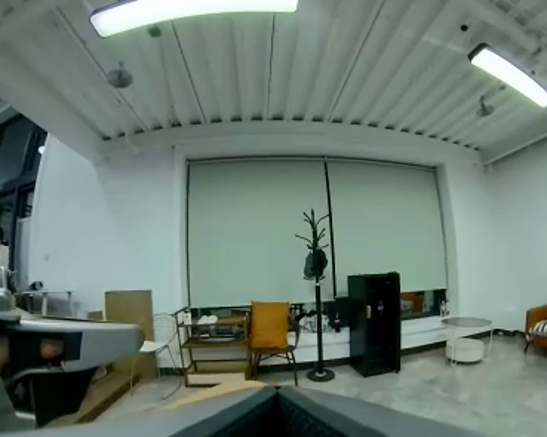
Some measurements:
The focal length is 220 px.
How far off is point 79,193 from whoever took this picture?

2.468 meters

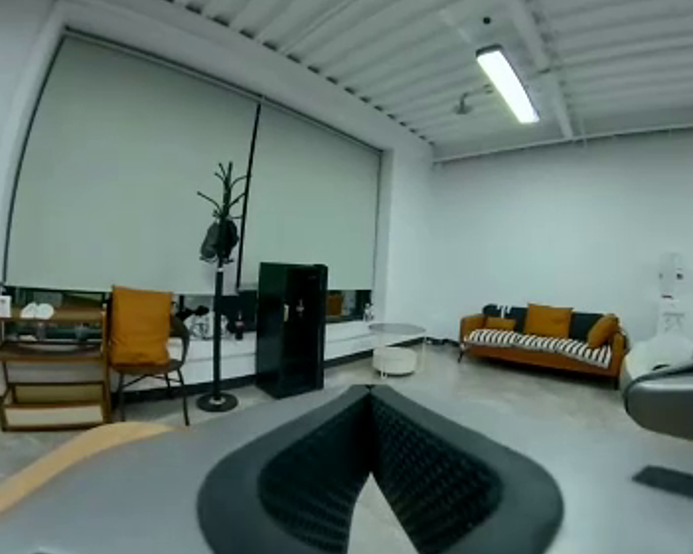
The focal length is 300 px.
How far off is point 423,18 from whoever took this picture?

1.651 meters

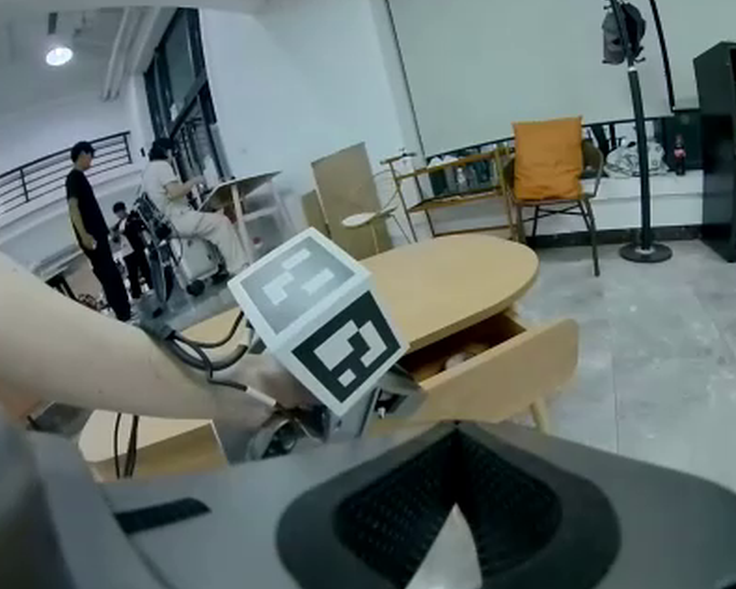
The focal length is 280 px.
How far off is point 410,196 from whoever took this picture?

1.951 meters

